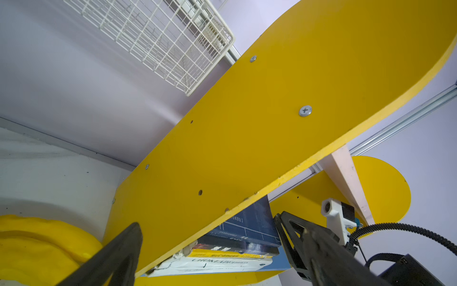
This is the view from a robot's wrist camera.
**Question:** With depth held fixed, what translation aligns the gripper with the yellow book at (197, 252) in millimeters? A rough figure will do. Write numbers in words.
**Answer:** Left by thirty-one millimetres, down by one hundred two millimetres

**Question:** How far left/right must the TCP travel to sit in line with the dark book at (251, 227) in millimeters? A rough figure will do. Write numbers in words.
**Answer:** Right by thirty-nine millimetres

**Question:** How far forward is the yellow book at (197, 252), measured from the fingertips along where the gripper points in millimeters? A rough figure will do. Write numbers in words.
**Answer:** Forty-eight millimetres

